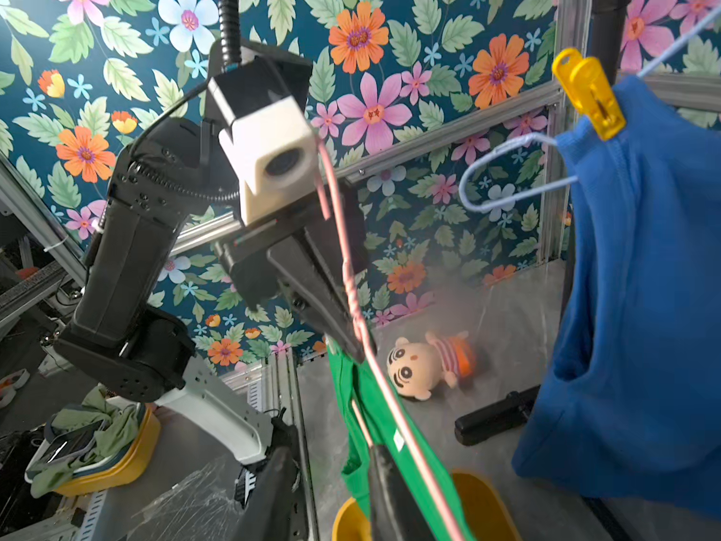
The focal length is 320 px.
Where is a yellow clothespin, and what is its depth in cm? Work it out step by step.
Position in the image: (579, 73)
Edge pixels: (565, 49), (618, 133)
Size in the image = √((618 - 565)² + (133 - 49)²) = 99 px
True size ≈ 5.6 cm
Distance from the camera = focal length · true size / size in the image = 320 · 5.6 / 99 = 18.1 cm
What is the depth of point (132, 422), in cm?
69.9
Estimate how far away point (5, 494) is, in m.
1.100
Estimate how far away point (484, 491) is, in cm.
45.8
